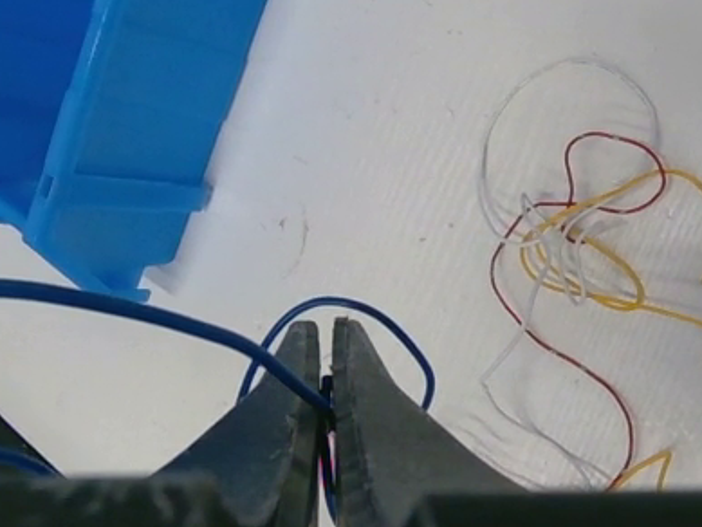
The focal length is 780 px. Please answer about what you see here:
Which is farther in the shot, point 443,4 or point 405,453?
point 443,4

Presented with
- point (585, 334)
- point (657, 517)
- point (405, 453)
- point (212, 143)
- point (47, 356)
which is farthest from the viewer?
point (47, 356)

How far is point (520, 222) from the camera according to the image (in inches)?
14.17

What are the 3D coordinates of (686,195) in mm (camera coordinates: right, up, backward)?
(138, 28, -323)

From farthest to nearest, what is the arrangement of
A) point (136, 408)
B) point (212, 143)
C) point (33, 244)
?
1. point (136, 408)
2. point (212, 143)
3. point (33, 244)

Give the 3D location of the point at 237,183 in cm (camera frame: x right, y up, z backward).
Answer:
(-6.6, 4.6, -44.7)

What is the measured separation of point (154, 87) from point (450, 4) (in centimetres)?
15.4

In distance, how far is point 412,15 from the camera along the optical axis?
1.270ft

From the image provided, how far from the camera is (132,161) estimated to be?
0.402 m

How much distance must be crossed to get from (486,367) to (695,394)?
0.091m

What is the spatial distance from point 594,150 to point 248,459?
0.294m

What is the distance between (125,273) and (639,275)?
272mm

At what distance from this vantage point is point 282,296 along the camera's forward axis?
1.417 ft

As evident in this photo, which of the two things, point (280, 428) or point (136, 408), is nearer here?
point (280, 428)

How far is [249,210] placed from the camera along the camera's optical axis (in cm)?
44.2

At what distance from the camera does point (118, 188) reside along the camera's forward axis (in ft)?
1.304

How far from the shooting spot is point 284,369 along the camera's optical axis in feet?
0.367

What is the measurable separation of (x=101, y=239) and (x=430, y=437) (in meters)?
0.353

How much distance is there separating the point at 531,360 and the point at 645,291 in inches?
2.33

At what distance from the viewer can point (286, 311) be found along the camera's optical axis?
1.411ft

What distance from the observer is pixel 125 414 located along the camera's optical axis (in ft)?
1.637

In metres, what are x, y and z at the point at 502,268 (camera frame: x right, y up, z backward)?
(0.070, -0.002, -0.365)

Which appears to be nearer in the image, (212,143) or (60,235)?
(60,235)
